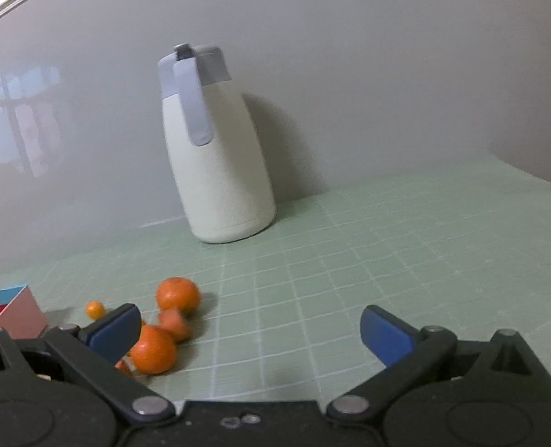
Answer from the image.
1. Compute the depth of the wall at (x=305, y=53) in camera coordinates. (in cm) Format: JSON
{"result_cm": 50.6}
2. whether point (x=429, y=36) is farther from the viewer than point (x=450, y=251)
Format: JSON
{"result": true}
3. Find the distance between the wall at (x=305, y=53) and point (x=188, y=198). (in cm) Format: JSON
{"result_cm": 30.1}
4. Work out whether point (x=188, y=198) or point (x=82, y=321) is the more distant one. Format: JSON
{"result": "point (x=188, y=198)"}
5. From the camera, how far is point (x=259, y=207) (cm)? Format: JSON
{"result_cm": 46.4}
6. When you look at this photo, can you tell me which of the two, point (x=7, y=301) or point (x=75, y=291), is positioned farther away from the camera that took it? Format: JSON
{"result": "point (x=75, y=291)"}
